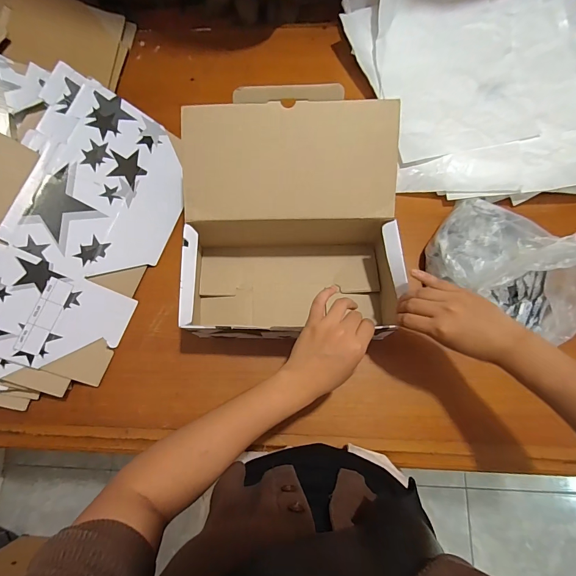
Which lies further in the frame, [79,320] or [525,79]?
[525,79]

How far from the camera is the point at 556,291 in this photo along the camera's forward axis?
1.593 ft

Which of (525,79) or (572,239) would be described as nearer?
(572,239)

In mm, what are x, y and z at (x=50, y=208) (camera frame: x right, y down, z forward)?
(-339, -112, 467)

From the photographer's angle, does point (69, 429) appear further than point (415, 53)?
No

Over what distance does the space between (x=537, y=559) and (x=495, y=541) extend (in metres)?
0.123

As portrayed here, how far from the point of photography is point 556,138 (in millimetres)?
564

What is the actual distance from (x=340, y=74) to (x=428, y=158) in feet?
0.744

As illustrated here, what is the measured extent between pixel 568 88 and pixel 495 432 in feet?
1.818

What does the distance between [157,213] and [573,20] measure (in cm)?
76.9

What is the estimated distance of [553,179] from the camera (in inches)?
21.61

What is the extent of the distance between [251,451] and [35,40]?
769 millimetres

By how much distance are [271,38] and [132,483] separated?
29.92 inches

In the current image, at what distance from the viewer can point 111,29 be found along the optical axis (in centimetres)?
63.6

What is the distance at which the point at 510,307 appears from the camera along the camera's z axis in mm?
497

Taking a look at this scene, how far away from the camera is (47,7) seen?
0.596m

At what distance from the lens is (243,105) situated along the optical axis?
441 mm

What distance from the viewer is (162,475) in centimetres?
29.0

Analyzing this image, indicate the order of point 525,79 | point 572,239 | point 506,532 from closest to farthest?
point 572,239 < point 525,79 < point 506,532

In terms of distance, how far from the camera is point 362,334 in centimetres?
38.1

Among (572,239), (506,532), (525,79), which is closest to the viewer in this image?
(572,239)

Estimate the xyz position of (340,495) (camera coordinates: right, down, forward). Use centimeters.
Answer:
(4.8, 19.8, 31.8)

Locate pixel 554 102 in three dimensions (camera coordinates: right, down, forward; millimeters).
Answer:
(419, -291, 584)
